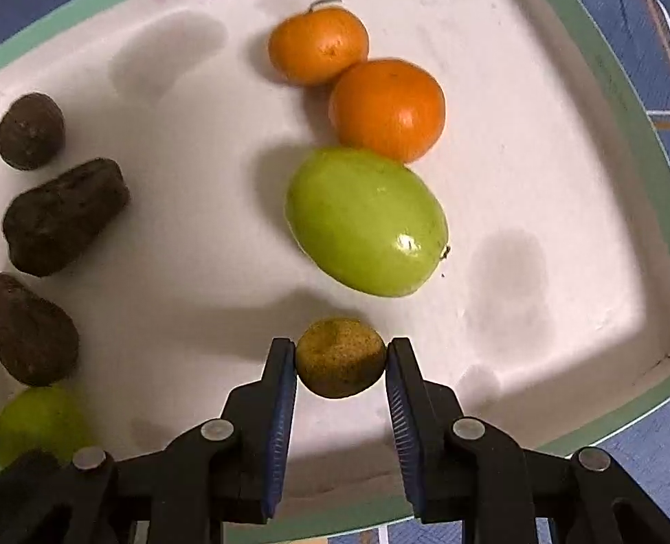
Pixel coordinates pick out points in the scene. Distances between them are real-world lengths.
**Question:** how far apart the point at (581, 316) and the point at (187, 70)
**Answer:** 7.5in.

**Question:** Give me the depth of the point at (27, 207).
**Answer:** 4.8in.

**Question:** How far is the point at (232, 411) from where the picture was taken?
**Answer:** 3.6in.

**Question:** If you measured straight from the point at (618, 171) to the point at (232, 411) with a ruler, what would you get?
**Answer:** 6.4in.

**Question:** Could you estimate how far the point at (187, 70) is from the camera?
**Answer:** 6.3in.

